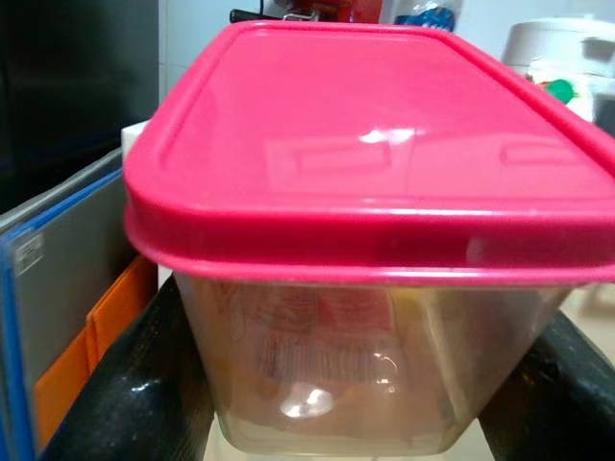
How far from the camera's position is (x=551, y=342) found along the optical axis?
0.062 metres

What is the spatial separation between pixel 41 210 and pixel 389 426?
0.385 meters

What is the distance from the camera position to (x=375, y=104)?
6.4cm

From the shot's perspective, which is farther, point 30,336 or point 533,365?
point 30,336

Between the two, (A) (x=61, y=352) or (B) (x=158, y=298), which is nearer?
(B) (x=158, y=298)

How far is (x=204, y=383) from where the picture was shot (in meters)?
0.069

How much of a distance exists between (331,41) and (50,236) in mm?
354

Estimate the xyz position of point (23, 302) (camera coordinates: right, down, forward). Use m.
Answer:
(-0.235, 0.065, 0.325)

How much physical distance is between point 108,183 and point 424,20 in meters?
0.385

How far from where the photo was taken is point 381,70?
0.074 meters

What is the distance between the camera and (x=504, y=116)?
0.200ft

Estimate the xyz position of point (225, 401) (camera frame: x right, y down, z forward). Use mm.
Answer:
(-15, 32, 71)

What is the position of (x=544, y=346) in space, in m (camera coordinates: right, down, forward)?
(0.038, 0.019, 0.062)

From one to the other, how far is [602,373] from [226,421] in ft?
0.210

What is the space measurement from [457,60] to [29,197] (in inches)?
18.76

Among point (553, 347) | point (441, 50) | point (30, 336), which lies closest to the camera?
point (553, 347)

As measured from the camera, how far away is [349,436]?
3.03 inches

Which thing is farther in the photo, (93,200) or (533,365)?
(93,200)

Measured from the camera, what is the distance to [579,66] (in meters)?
0.645

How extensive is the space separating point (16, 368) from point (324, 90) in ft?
1.294

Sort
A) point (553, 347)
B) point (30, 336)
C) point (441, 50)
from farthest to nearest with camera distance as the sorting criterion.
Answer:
point (30, 336)
point (441, 50)
point (553, 347)

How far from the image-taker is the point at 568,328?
0.065 metres

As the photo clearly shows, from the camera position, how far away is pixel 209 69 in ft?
0.214
